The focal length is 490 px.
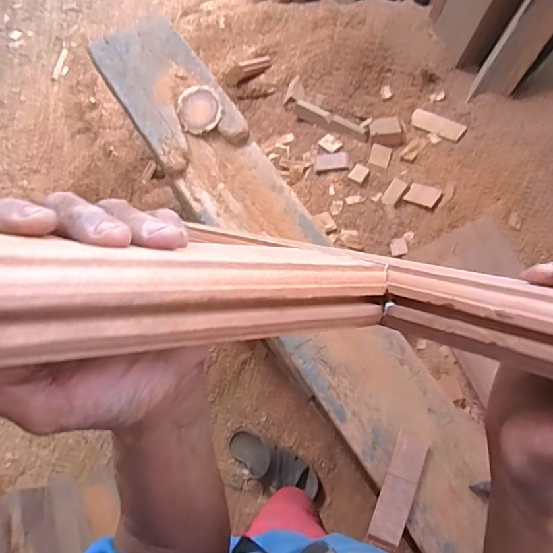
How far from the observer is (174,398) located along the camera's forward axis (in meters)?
0.260

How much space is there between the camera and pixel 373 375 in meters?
0.789

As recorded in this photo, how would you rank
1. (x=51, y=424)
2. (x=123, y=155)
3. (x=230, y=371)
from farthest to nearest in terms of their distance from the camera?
(x=123, y=155)
(x=230, y=371)
(x=51, y=424)

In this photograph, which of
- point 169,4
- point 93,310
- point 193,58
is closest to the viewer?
point 93,310

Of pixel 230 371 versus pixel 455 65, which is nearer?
pixel 455 65

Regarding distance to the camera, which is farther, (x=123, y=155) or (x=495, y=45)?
(x=123, y=155)

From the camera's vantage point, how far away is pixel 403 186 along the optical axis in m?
1.126

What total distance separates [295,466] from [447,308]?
1194 millimetres

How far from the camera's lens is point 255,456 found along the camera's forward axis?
4.368 feet

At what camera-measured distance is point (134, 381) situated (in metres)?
0.233

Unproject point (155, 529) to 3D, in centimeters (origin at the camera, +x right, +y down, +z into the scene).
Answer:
(-8.1, 17.1, 32.1)

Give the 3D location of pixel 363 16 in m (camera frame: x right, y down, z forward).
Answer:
(0.237, -0.684, 1.349)

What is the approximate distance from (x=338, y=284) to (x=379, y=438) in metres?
0.563

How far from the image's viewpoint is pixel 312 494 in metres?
1.305

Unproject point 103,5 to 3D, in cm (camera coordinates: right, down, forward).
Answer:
(-77.4, -121.1, 235.3)

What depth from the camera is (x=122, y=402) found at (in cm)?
23.0

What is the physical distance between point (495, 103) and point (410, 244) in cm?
42.8

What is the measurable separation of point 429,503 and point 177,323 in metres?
0.663

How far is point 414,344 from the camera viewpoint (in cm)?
96.9

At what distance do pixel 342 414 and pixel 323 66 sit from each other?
37.42 inches

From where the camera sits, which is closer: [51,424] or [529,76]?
[51,424]

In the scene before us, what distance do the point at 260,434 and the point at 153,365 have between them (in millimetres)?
1220

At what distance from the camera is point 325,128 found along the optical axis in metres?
1.244
